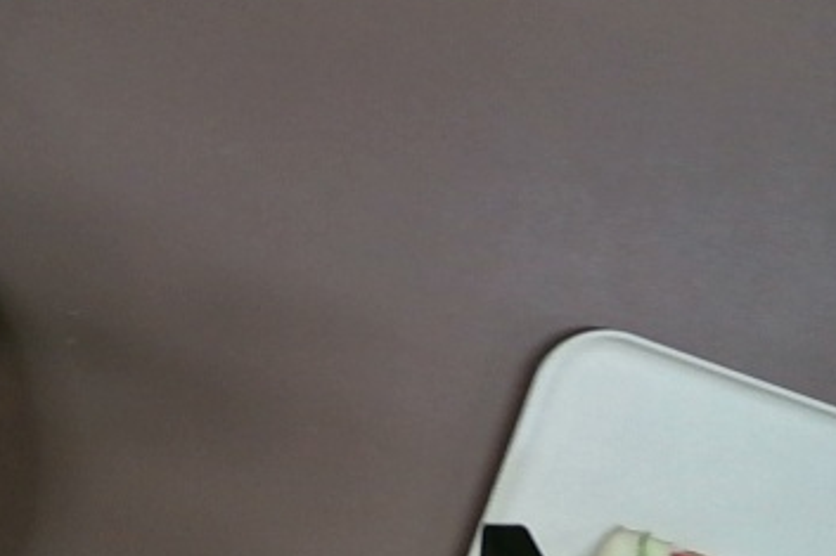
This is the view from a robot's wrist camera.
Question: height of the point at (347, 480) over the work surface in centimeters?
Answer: Its height is 0.0 centimeters.

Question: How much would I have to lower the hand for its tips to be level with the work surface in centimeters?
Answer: The drop is 28.1 centimeters.

